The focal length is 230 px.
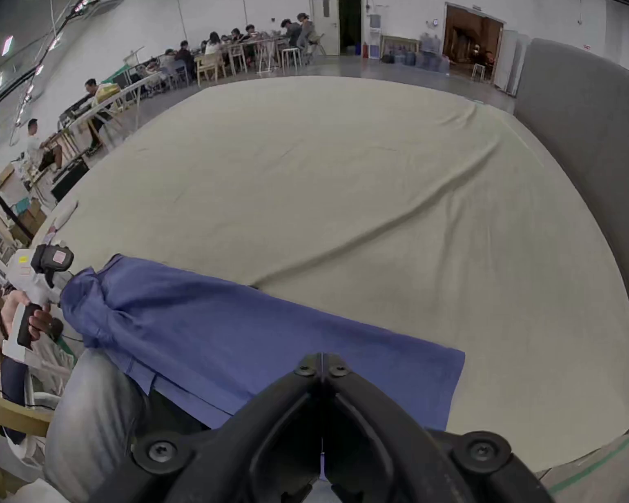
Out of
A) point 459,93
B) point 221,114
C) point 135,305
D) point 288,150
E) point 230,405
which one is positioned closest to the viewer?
point 230,405

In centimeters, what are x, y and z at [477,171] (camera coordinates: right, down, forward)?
(39.7, -19.8, 45.4)

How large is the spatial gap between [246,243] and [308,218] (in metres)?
0.11

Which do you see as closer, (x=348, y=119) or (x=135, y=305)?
(x=135, y=305)

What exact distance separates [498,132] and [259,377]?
1.02 m

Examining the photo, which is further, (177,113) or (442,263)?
(177,113)

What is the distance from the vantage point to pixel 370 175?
1.465ft

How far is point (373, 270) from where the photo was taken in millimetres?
310

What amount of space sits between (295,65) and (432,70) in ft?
10.85

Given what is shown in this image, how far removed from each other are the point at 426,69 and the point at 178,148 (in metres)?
6.28

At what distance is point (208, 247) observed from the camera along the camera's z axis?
0.36 metres

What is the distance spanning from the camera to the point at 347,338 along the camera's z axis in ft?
0.65

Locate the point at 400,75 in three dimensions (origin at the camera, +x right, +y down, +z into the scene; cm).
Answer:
(165.9, -344.1, 348.3)

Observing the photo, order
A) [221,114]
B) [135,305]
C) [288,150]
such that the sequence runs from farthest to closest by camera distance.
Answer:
[221,114] > [288,150] > [135,305]

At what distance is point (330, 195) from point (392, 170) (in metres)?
0.16

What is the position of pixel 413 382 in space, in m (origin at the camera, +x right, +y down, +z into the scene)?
(0.090, 0.121, 0.179)

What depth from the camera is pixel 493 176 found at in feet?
1.44

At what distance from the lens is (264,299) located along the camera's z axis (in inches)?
11.07

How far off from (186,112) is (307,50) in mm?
4989

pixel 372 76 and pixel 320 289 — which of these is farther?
pixel 372 76

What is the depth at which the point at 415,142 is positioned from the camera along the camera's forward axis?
0.54 meters

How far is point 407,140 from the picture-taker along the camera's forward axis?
0.54m

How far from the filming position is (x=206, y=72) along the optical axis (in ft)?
13.23
